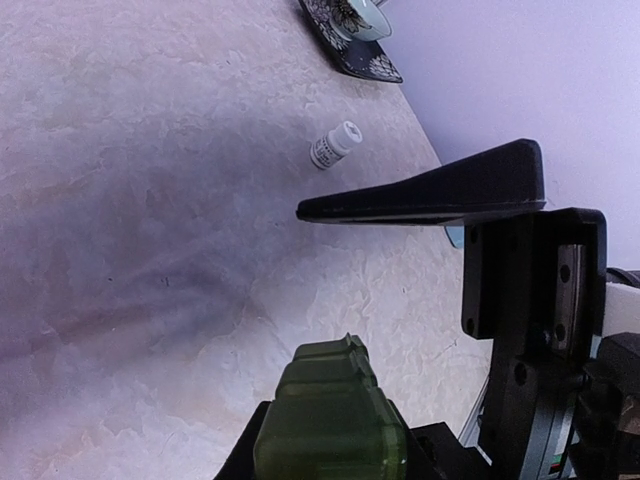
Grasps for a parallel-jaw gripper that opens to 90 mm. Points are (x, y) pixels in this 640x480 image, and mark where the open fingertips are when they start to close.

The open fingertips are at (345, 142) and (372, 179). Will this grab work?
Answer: No

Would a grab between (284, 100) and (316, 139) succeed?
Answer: No

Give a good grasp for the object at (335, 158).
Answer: [[316, 128], [345, 168]]

